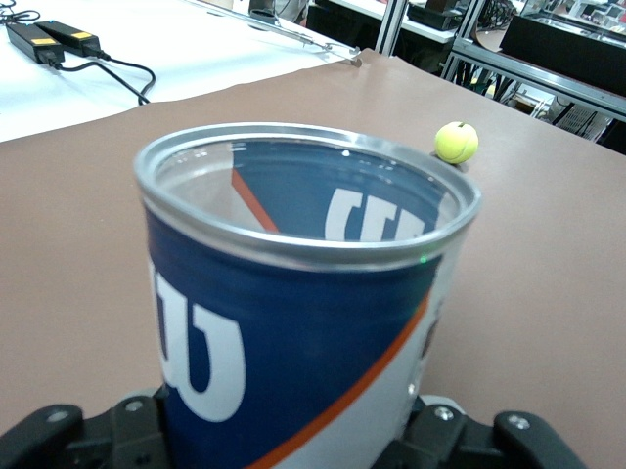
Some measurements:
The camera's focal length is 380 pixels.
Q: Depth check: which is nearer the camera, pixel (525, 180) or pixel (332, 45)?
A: The nearer one is pixel (525, 180).
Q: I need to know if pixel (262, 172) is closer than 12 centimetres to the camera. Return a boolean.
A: False
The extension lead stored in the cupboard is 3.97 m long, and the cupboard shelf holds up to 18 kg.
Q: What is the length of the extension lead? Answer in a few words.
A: 3.97 m long
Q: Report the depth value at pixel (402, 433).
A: Pixel (402, 433) sits about 10.4 centimetres away.
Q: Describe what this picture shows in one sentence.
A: A clear-walled can with a blue, white and orange wrap and a metal rim is held between black gripper fingers above a brown surface, with a yellow-green ball behind it and cables and metal framing in the background.
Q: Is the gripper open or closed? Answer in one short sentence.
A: The gripper's fingers are apart, with the can between them.
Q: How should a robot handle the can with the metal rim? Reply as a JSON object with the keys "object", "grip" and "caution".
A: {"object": "can with a metal rim", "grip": "hold it by the sides with gentle, even pressure and keep it upright", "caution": "avoid squeezing hard, since the thin wall could dent, and keep clear of the rim, which may have a sharp edge"}
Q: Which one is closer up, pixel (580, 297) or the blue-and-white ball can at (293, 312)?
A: I'd say the blue-and-white ball can at (293, 312).
